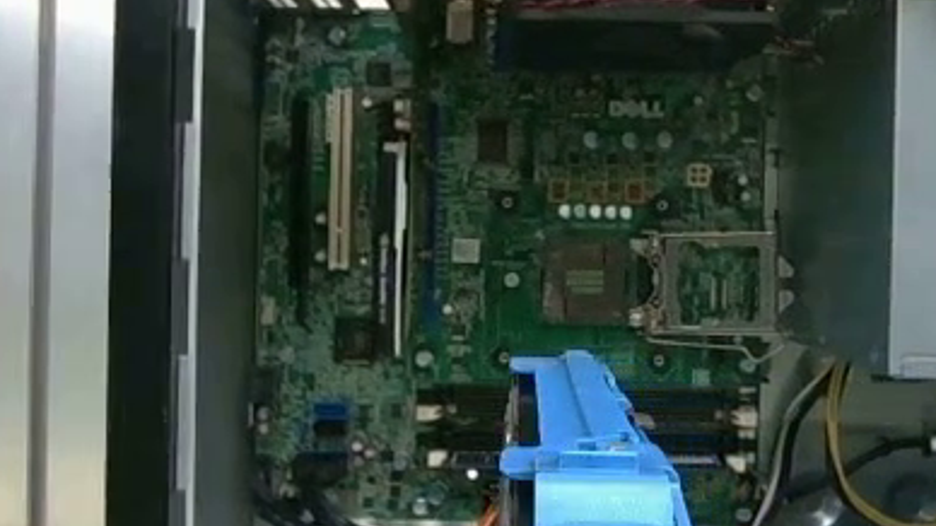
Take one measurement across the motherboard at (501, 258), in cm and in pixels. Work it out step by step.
Actual span ≈ 24.5 cm
Endpoints: (261, 255), (777, 263)
Span in the image = √((777 - 261)² + (263 - 255)²) = 516 px
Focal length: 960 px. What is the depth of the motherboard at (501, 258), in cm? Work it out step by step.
Distance = focal length · actual span / span in the image = 960 · 24.5 / 516 = 45.6 cm
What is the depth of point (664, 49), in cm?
36.9
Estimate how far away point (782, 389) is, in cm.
47.2
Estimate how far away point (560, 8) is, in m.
0.321
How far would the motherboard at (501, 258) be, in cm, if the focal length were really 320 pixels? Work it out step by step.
Distance = focal length · actual span / span in the image = 320 · 24.5 / 516 = 15.2 cm
